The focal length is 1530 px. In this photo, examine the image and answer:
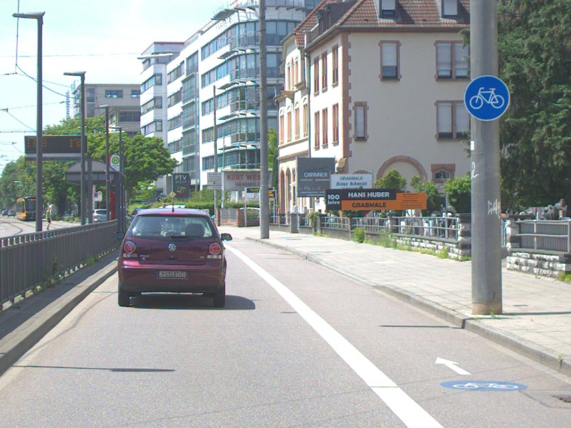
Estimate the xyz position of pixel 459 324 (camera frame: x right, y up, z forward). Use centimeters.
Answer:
(239, -151, 2128)

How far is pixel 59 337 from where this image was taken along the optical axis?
58.7 ft

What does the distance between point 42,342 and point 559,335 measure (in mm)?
6002

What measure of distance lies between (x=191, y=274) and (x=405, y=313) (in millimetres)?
3468

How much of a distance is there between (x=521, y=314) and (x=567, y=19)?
2544 cm

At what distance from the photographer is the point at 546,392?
1336 cm

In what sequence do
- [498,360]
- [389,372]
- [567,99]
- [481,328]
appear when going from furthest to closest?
[567,99], [481,328], [498,360], [389,372]

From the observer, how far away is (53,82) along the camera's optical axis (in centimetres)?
2631

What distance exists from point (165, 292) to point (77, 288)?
197 inches

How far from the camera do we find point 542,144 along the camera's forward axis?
148ft

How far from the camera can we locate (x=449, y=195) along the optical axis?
74064 mm

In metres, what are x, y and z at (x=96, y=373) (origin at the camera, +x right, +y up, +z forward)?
(-1.77, -1.48, 14.33)

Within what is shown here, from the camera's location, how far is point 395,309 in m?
24.2

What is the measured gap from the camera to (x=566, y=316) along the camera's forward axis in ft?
68.5

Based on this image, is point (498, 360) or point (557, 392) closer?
point (557, 392)

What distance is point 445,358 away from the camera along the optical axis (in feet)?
53.7

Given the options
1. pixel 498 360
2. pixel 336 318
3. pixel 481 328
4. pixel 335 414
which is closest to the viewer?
pixel 335 414

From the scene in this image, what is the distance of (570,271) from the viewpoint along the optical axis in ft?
91.1

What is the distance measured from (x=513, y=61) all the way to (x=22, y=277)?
90.5 feet

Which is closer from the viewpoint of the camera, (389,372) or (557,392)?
(557,392)

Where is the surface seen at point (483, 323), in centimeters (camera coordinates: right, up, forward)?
(256, -142, 1998)

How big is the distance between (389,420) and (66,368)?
14.0 feet
